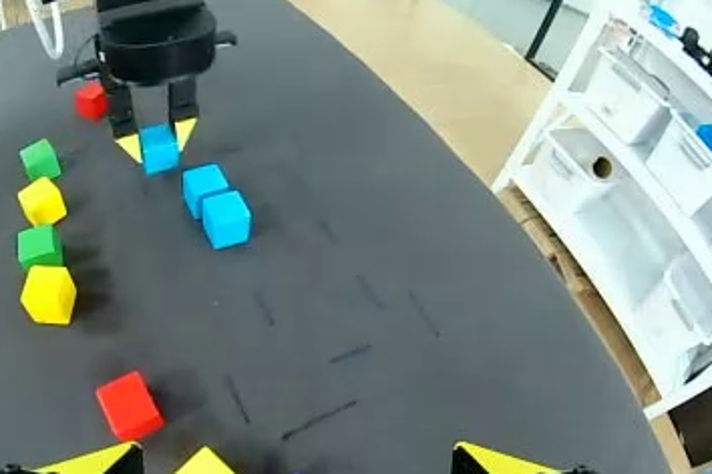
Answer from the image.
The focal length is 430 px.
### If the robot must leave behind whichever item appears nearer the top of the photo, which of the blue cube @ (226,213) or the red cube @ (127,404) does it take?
the red cube

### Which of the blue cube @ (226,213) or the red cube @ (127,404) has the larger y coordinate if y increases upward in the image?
the blue cube

